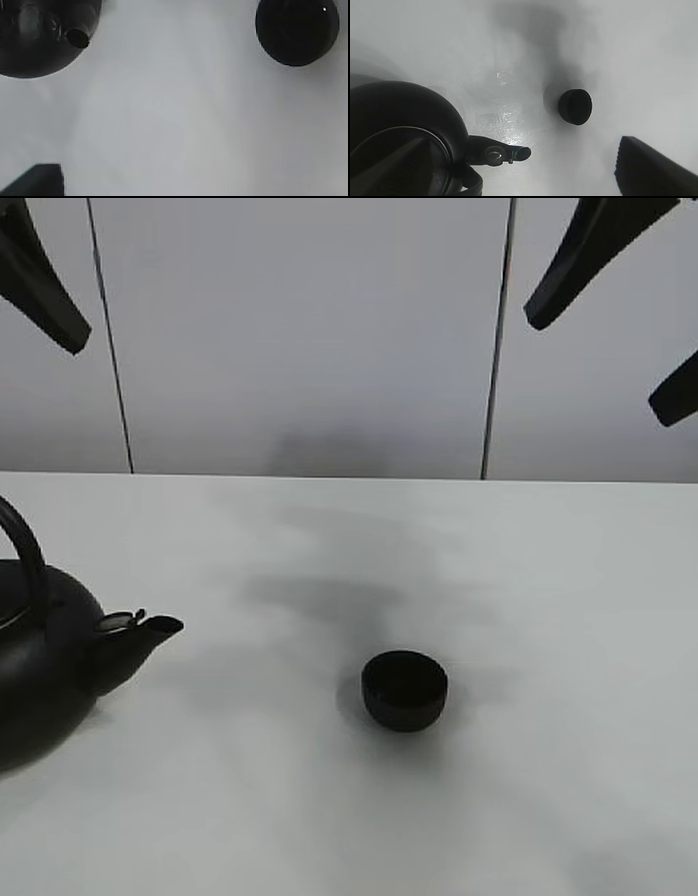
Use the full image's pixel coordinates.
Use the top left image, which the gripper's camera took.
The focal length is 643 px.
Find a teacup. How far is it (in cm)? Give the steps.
Position in the image: (296, 24)
Opposite edges: (255, 24), (338, 24)
Size in pixels = 338 - 255 = 83 px
Actual size ≈ 4.5 cm
Distance from the camera = focal length * actual size / size in pixels = 643 * 4.5 / 83 = 34.9 cm
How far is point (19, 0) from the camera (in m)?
0.390
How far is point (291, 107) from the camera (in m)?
0.390
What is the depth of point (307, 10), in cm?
34.0
